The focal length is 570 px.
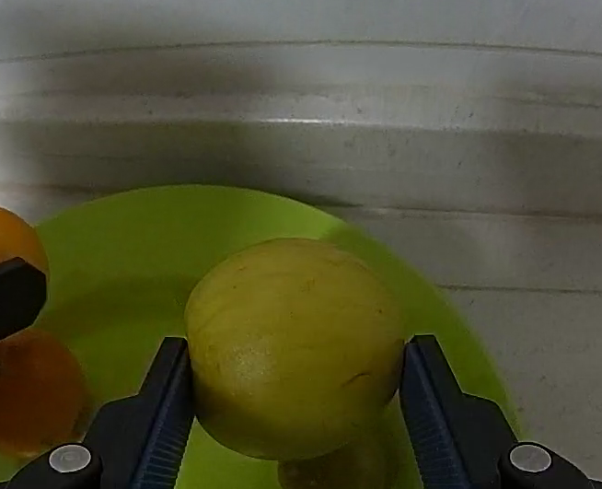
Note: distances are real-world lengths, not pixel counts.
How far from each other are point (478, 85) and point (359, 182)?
53 mm

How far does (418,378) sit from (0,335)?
97 millimetres

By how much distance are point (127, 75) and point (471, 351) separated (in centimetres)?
14.3

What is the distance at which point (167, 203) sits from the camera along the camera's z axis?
19.3 centimetres

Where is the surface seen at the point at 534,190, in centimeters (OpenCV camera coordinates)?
(7.9, -1.7, 18.0)

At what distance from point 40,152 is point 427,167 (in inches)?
5.93

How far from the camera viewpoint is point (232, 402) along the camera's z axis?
11.0 cm

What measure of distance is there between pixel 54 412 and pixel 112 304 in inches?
1.89

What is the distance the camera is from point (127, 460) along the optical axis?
3.20 inches

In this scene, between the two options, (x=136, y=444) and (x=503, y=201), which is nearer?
(x=136, y=444)

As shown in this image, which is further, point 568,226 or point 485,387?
point 568,226

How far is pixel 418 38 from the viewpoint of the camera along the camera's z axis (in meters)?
0.15

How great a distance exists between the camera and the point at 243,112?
178 mm

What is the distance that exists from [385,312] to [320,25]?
0.286 feet

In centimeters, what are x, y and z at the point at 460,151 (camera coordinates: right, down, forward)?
(5.0, -2.8, 17.0)

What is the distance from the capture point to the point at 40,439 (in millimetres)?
151

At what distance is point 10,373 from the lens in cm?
14.8

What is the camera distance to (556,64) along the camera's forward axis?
150mm

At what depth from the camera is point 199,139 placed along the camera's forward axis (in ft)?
0.62

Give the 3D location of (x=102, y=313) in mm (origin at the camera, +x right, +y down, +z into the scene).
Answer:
(-69, 25, 189)

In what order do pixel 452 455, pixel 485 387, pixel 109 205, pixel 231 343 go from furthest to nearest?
pixel 109 205 > pixel 485 387 > pixel 231 343 > pixel 452 455

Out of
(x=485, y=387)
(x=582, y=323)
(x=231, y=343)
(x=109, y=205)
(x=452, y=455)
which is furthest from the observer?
(x=109, y=205)
